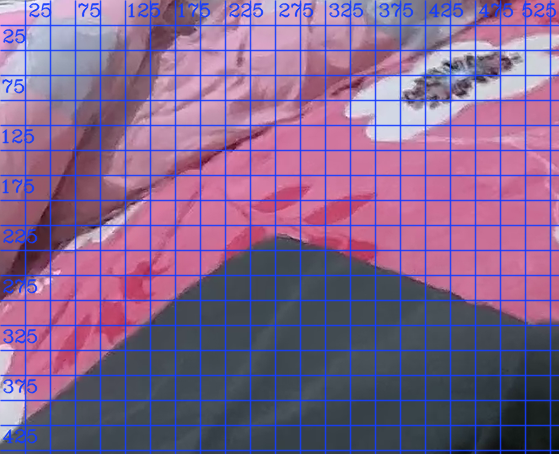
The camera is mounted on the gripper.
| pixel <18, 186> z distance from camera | 72.2 cm. |
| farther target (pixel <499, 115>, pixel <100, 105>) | Pixel <100, 105>. |
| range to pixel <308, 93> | 75.4 cm. |
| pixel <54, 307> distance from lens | 59.3 cm. |
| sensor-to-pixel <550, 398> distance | 15.4 cm. |
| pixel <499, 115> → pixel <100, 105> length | 51.7 cm. |
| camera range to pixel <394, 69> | 74.0 cm. |
